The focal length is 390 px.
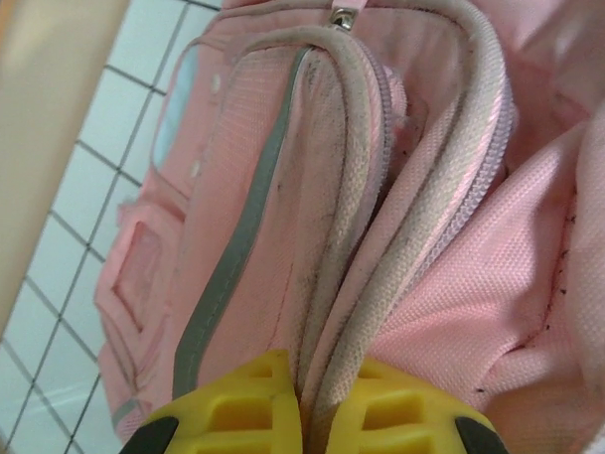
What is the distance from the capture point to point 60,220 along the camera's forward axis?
49.1 cm

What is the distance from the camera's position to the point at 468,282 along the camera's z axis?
91 millimetres

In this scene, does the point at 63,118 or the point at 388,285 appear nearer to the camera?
the point at 388,285

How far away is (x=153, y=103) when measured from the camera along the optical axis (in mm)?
427

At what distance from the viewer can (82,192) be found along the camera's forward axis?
473 millimetres

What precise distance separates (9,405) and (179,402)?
0.611m

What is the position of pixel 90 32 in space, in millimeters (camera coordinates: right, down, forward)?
(-246, -227, 452)

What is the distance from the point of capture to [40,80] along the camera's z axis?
437mm

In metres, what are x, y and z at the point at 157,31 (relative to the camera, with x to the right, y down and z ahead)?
(-0.162, -0.218, 0.435)

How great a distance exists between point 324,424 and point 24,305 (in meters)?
0.590

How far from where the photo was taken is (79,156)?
0.483 meters

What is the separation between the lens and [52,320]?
48.0 cm

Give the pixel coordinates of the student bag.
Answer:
[426, 290]

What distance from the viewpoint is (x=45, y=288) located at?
494 mm

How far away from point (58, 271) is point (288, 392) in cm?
51.3

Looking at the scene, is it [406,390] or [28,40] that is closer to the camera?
[406,390]

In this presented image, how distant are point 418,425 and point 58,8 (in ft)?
1.730

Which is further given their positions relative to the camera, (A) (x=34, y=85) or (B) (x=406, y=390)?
(A) (x=34, y=85)
